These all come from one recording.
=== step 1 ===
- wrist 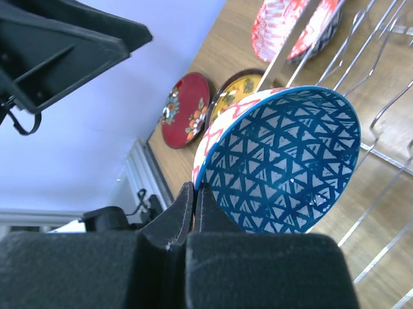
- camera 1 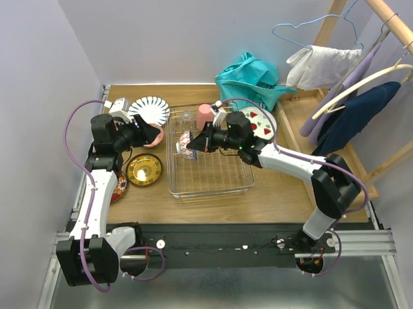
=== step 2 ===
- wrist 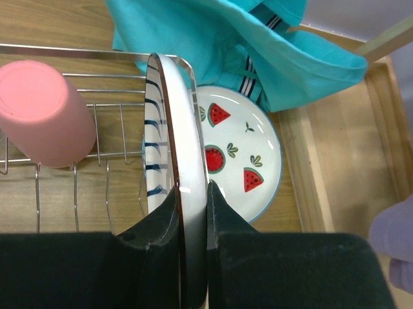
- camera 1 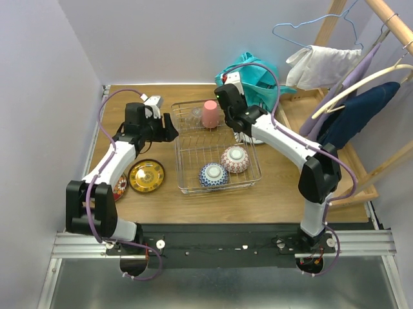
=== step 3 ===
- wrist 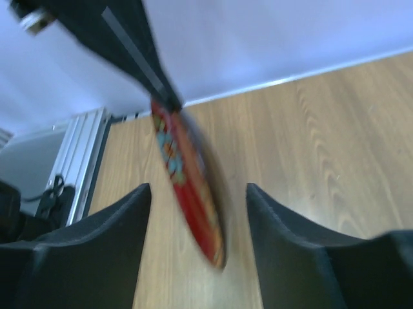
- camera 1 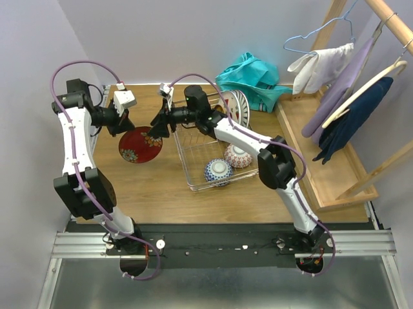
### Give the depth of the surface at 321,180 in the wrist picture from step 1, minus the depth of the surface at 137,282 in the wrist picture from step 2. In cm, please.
14.2

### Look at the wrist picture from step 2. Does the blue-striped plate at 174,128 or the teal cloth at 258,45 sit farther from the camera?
teal cloth

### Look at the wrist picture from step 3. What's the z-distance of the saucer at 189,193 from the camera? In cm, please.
14.5

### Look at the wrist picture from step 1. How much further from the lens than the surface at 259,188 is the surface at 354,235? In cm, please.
5.9

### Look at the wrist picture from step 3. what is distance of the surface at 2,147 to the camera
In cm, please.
61.7

